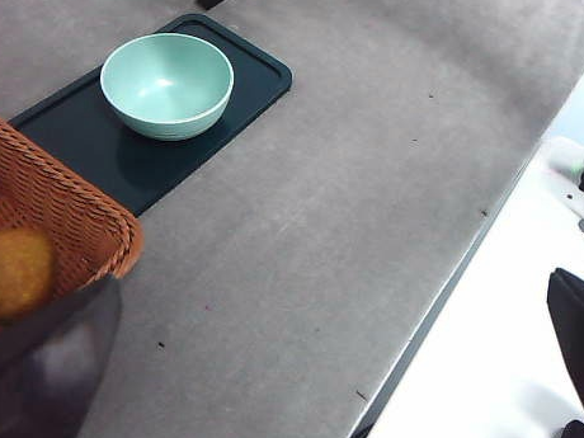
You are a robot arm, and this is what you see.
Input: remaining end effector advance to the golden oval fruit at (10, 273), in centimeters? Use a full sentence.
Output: Projected onto the approach axis, the distance from the fingertips to the golden oval fruit at (10, 273) comes to 24.9 centimeters.
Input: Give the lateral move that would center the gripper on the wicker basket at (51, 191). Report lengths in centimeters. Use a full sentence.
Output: The lateral move that lines the hand up with the wicker basket at (51, 191) is 23.1 centimeters to the left.
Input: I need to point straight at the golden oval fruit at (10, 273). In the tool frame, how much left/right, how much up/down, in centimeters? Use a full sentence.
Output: To center the golden oval fruit at (10, 273) on the tool axis, the gripper moves 23.2 centimeters to the left and 15.5 centimeters down.
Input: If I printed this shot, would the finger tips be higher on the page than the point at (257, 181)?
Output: No.
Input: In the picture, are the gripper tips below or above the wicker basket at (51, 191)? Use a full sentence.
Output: In the picture, the gripper tips are below the wicker basket at (51, 191).
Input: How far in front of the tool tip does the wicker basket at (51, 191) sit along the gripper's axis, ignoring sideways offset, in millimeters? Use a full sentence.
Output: The wicker basket at (51, 191) lies ahead of the gripper tips, along the gripper axis, by 319 millimeters.
